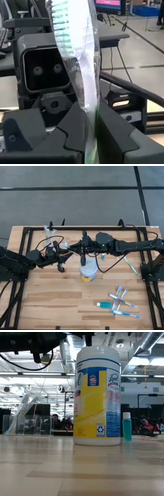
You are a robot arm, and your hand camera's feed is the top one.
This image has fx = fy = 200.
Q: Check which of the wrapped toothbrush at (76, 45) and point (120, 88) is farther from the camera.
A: point (120, 88)
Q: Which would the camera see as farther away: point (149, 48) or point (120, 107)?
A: point (149, 48)
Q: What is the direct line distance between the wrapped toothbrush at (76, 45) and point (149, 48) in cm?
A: about 396.0 centimetres
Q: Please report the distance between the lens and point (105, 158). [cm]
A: about 7.9 centimetres
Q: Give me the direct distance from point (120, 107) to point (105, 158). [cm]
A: about 13.0 centimetres
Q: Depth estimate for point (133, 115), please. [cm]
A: about 20.2 centimetres
